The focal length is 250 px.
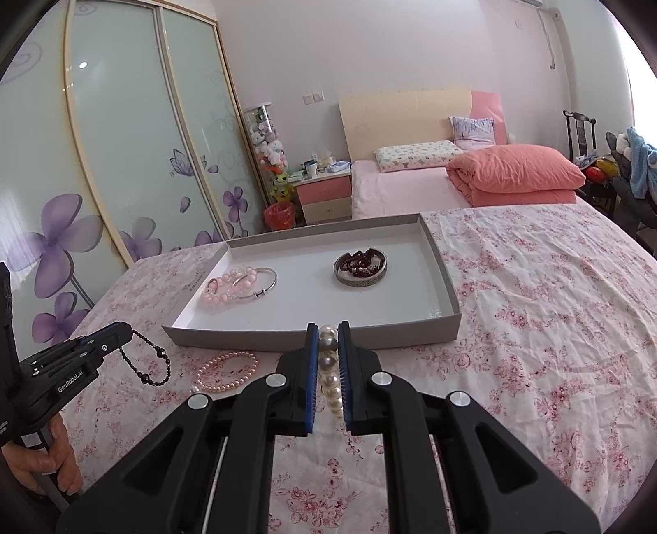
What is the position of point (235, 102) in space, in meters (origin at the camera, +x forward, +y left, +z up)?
(1.833, 0.845, 1.489)

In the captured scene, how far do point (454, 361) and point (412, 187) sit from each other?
1.33 metres

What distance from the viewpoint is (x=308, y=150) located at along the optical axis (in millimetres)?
2110

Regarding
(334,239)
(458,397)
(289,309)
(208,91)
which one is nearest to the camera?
(458,397)

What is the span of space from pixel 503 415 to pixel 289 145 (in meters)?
2.36

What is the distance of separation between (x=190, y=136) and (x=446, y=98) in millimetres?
2005

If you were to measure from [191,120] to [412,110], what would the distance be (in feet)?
5.61

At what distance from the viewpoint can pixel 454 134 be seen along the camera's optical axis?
5.660 feet

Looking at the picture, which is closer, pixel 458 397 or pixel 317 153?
pixel 458 397

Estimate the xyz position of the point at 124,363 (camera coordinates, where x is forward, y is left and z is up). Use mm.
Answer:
(258, 295, -139)

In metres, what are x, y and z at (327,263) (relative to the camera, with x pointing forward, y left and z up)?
(0.349, 0.002, 0.005)

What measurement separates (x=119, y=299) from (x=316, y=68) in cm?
219.1

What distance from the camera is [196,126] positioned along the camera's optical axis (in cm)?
135.9

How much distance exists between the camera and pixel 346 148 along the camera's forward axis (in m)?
2.08

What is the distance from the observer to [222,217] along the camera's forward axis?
1.64 metres

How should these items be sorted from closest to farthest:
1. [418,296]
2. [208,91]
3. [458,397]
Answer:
[458,397], [418,296], [208,91]

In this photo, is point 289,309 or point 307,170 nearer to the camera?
point 289,309

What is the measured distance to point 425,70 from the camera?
1566 mm

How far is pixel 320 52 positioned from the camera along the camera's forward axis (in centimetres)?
158.1

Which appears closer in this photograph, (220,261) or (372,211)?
(220,261)

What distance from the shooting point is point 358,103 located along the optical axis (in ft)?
5.85

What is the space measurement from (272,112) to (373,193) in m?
1.31

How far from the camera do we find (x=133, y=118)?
85.0 cm
